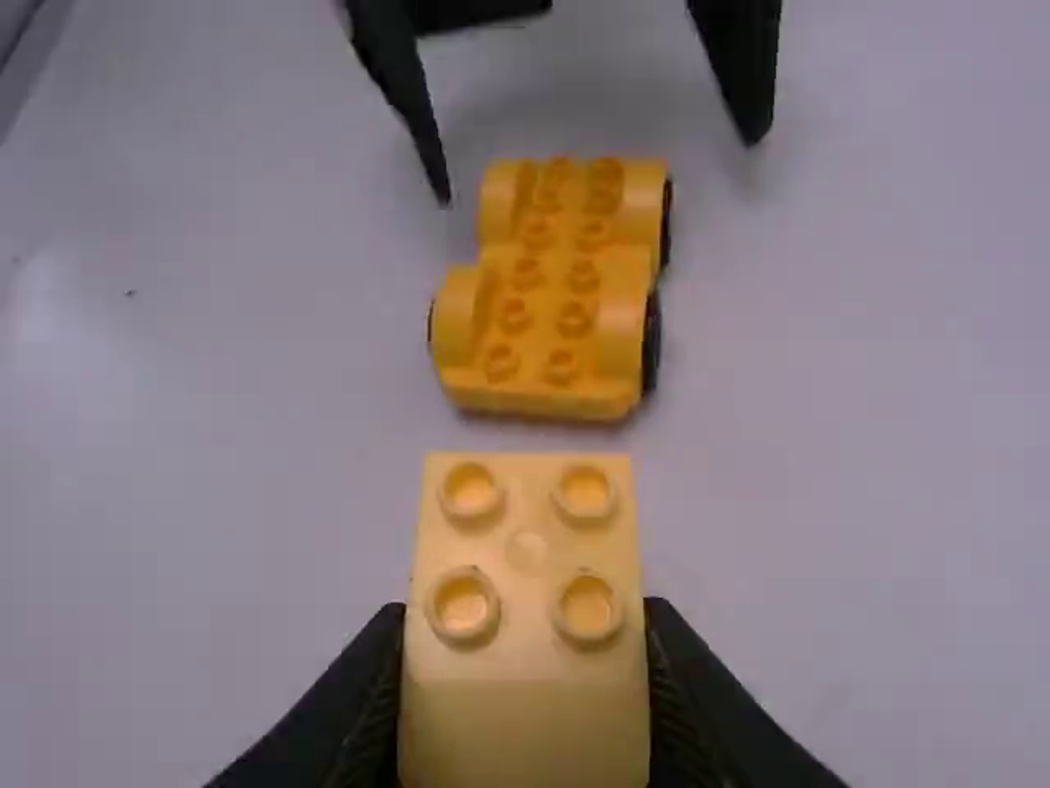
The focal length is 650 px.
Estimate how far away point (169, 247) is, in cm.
25.6
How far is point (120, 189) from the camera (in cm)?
28.6
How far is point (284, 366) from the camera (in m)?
0.210
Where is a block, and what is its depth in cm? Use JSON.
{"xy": [545, 329], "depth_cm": 17.5}
